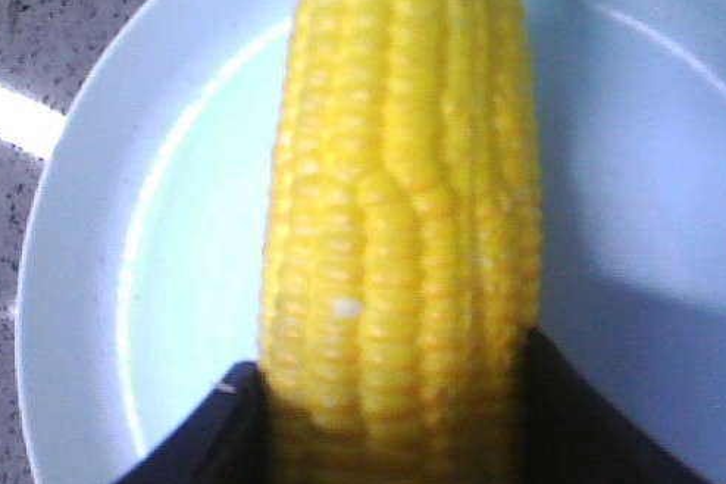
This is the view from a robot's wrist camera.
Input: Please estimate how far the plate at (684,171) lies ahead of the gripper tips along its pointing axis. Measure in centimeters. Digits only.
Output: 3.0
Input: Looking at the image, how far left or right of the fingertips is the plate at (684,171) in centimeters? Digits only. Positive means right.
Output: +5.1
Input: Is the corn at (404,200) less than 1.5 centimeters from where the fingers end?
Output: nope
